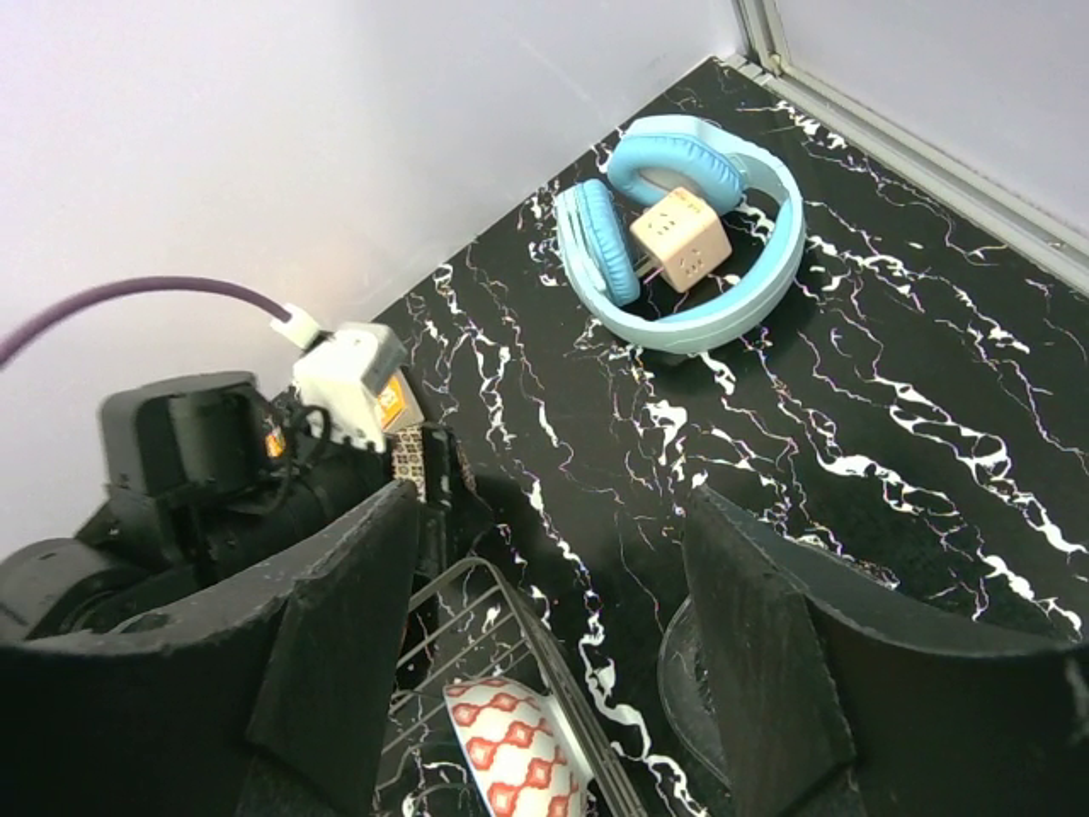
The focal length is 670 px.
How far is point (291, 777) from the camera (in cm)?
8.1
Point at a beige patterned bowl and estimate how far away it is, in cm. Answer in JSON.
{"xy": [528, 761], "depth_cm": 33.1}
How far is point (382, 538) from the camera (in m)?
0.122
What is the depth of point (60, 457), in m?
0.767
